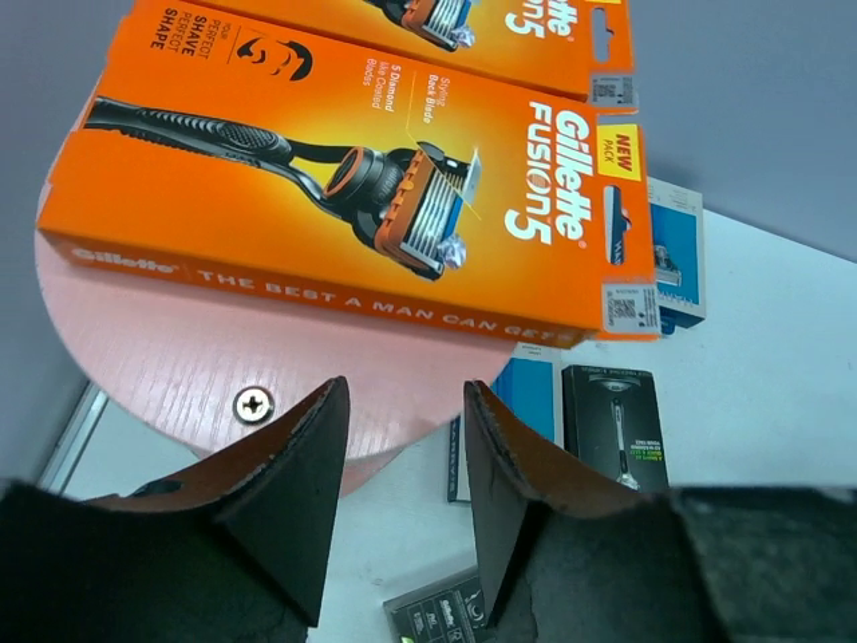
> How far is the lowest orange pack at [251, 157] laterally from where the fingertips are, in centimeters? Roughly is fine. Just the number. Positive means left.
+5
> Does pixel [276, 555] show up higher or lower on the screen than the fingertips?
lower
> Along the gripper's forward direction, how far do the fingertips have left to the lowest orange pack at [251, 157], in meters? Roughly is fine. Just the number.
0.06
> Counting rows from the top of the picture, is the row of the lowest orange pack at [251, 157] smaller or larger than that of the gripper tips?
smaller
